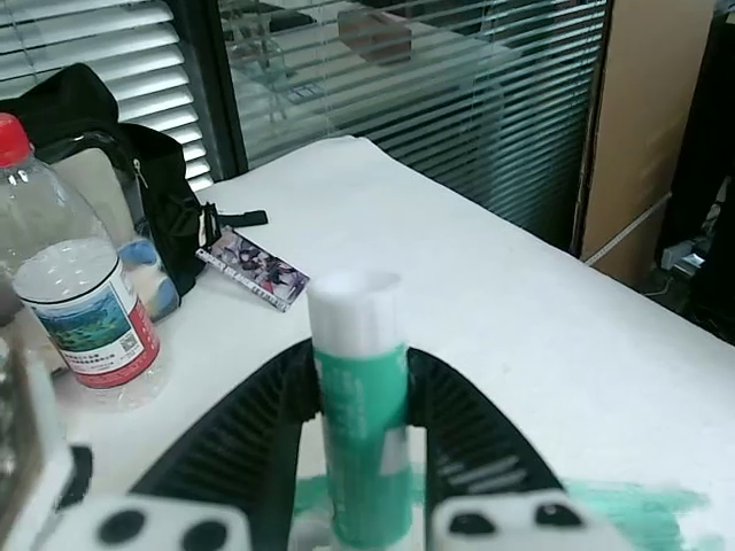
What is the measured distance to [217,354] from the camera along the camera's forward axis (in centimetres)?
44.1

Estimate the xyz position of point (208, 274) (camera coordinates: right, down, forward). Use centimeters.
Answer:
(-17.1, -0.1, 51.7)

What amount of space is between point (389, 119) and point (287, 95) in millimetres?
184

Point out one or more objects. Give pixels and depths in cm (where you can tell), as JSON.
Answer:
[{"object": "card", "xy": [258, 268], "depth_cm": 49.8}, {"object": "water bottle", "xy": [75, 299]}, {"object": "black bag", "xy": [132, 155], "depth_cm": 39.4}, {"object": "green glue stick", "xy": [358, 436], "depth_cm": 12.8}]

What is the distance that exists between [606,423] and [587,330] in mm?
93

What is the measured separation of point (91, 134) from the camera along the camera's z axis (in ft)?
1.19

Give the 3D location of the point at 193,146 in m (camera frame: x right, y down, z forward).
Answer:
(-0.225, -0.157, 0.628)

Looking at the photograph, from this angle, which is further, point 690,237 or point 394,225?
point 690,237

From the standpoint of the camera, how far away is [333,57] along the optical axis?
2.300 feet

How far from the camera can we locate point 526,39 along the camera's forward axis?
0.90 metres

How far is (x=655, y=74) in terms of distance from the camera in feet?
3.38

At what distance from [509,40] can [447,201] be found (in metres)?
0.44

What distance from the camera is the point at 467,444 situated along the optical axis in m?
0.10

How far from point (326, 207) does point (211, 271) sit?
0.15 metres

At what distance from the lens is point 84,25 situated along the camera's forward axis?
0.51 meters

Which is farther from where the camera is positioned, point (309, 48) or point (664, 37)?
point (664, 37)

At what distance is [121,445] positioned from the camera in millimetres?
376

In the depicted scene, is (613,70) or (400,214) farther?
(613,70)
